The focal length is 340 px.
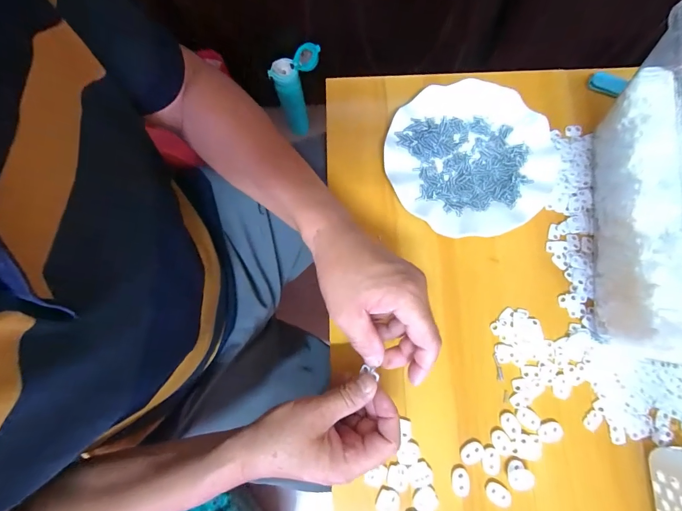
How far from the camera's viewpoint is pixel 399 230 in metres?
0.391

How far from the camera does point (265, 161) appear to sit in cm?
31.9

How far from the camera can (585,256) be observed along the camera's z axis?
1.191 ft

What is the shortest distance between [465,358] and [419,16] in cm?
72.3

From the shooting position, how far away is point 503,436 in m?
0.324

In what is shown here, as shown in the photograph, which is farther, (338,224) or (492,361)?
(492,361)

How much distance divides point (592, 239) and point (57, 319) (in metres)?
0.481

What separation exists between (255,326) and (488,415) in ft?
0.960

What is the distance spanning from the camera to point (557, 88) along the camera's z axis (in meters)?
0.443

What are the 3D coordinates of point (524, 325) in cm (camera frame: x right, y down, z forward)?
(19.0, 7.2, 34.9)

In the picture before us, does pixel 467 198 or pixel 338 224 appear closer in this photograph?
pixel 338 224

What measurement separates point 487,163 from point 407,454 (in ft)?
1.054

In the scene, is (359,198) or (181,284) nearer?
(181,284)

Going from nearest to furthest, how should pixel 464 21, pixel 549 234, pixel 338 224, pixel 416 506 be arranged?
pixel 338 224 < pixel 416 506 < pixel 549 234 < pixel 464 21

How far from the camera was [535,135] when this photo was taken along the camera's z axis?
1.269 feet

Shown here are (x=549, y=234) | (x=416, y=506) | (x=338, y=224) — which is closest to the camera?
(x=338, y=224)

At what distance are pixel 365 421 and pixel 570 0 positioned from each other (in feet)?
3.031

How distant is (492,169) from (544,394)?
0.244 meters

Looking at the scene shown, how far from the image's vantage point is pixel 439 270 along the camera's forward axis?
1.242 feet

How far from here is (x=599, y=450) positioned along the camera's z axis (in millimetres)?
318

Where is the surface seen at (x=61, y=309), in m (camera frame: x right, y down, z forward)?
(-0.174, 0.034, 0.217)

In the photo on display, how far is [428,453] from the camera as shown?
0.324 meters

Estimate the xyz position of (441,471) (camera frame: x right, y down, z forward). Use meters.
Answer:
(0.096, 0.206, 0.319)
